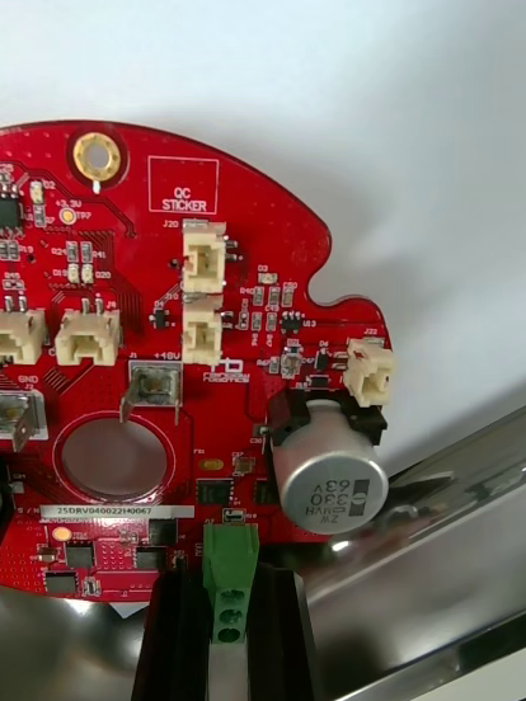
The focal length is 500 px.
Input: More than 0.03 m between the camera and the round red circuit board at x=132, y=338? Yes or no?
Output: yes
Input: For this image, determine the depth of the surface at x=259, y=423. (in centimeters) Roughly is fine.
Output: In camera coordinates, the surface at x=259, y=423 has a depth of 10 cm.
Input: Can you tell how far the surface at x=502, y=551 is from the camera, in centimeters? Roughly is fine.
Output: In camera coordinates, the surface at x=502, y=551 has a depth of 11 cm.
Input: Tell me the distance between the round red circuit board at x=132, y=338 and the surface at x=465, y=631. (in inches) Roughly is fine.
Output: Taking depth into account, the round red circuit board at x=132, y=338 and the surface at x=465, y=631 are 3 in apart.
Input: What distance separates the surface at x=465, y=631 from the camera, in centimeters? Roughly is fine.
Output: The surface at x=465, y=631 has a depth from the camera of 10 cm.
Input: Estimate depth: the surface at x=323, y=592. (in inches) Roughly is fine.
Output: Looking through the camera, the surface at x=323, y=592 is about 5 in away.
